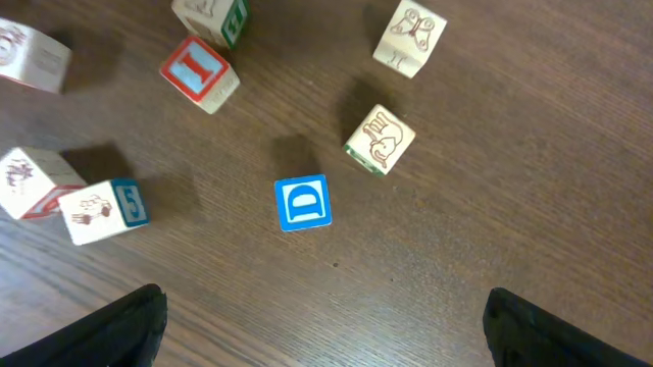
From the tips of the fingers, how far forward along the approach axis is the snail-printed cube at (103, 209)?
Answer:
About 9.0 centimeters.
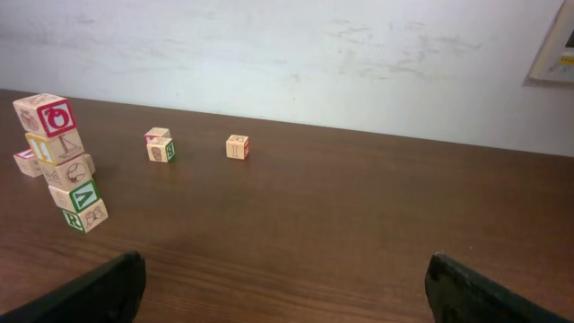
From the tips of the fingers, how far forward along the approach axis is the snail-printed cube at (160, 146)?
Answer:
About 34.7 centimeters.
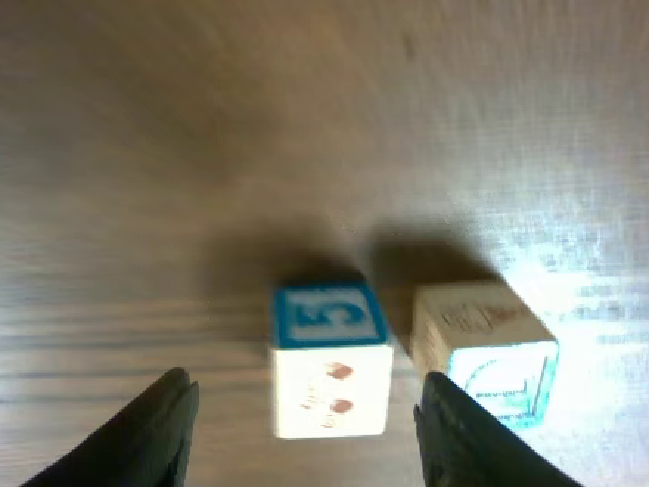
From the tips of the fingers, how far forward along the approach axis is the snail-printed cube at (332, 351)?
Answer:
About 2.0 centimeters.
